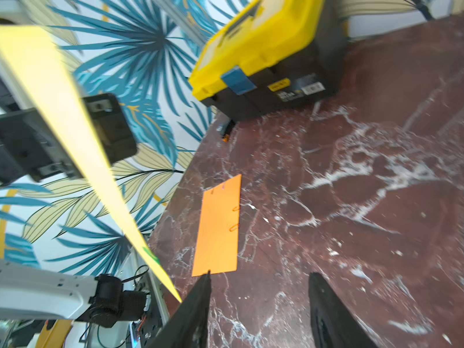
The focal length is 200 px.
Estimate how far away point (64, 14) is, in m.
0.539
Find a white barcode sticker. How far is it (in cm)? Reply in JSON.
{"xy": [316, 87], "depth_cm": 38.8}
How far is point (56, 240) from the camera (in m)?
0.635
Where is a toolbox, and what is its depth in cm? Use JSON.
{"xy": [270, 64], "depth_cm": 35.4}
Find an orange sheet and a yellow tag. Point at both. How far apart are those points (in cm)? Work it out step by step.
Orange sheet: at (215, 257), depth: about 43.8 cm
Yellow tag: at (279, 85), depth: about 40.9 cm
Difference across the image: about 37.5 cm
Depth difference = 43.8 - 40.9 = 2.9 cm
Distance = sqrt(difference across the image^2 + depth difference^2) = sqrt(37.5^2 + 2.9^2) = 37.6 cm
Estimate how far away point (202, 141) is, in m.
0.749
